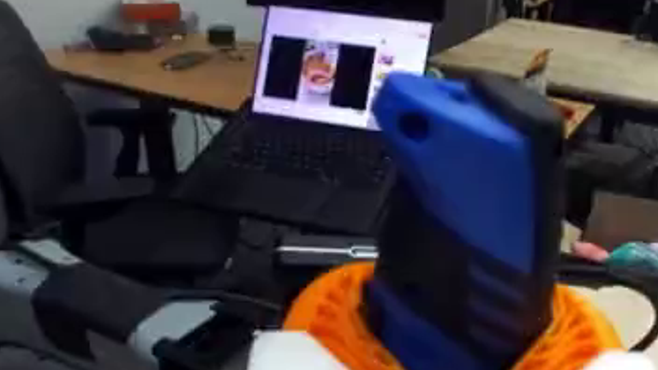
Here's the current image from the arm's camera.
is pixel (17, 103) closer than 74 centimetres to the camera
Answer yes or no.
No.

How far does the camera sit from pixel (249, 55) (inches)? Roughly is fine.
85 inches.

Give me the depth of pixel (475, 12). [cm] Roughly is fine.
265 centimetres.

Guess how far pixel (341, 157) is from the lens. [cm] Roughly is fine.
108 centimetres.

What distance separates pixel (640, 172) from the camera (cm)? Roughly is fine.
257 centimetres.

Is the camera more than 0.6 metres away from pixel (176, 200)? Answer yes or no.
Yes.

